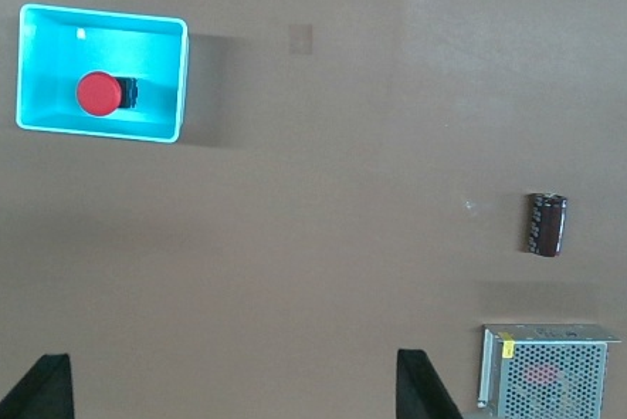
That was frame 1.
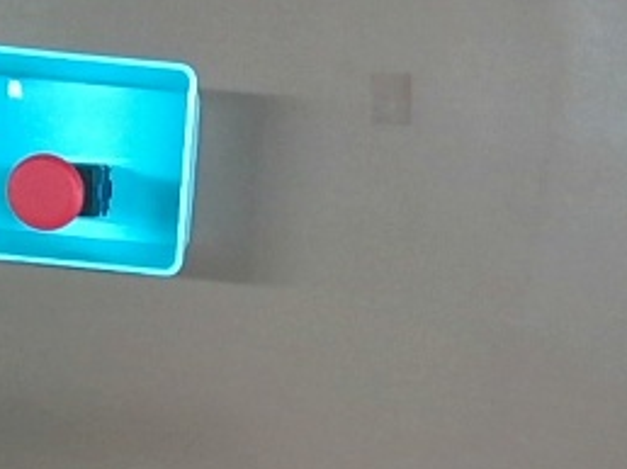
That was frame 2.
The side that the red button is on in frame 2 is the left.
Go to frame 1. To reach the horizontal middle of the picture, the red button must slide right.
